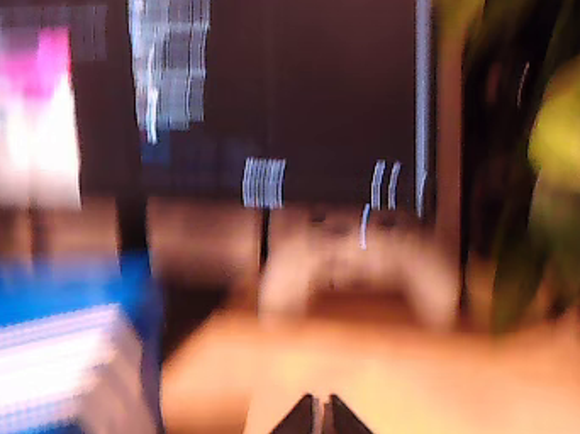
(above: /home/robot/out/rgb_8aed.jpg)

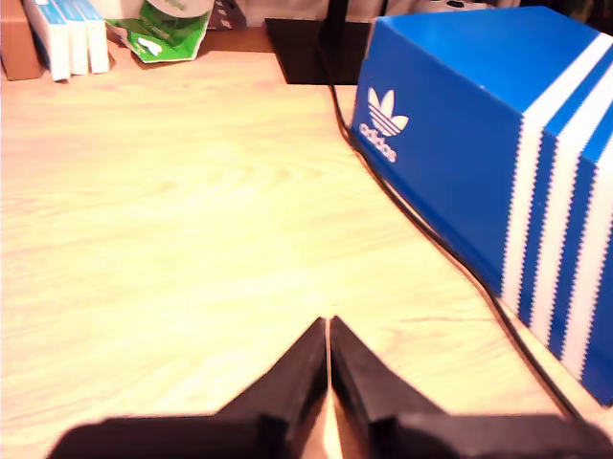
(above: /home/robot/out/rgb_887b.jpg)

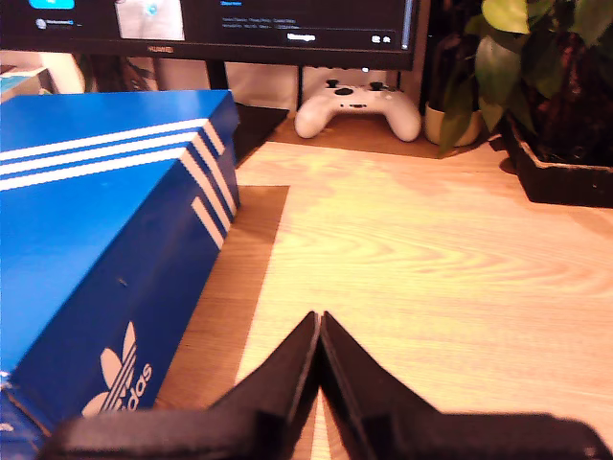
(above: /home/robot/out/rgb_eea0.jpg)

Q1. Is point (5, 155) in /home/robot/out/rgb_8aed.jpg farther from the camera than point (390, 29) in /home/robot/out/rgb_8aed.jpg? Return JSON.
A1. {"estimate": true}

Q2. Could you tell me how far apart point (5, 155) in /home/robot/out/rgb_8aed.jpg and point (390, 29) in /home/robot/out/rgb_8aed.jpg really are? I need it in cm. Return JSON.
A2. {"estimate_cm": 28.8}

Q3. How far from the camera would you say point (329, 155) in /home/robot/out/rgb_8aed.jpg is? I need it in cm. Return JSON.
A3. {"estimate_cm": 48.4}

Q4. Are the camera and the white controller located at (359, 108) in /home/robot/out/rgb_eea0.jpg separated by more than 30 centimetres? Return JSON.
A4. {"estimate": true}

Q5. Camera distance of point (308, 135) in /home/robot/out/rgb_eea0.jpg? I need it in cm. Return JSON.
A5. {"estimate_cm": 56.3}

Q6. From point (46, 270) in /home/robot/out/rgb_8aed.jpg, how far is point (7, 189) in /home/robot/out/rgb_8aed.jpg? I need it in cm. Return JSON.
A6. {"estimate_cm": 17.4}

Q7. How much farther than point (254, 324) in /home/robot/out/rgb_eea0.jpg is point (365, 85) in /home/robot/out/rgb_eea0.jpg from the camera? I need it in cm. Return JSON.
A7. {"estimate_cm": 27.9}

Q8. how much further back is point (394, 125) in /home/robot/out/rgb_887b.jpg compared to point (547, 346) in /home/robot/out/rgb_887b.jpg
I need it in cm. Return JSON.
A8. {"estimate_cm": 7.7}

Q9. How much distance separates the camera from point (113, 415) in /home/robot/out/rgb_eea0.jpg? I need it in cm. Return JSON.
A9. {"estimate_cm": 5.7}

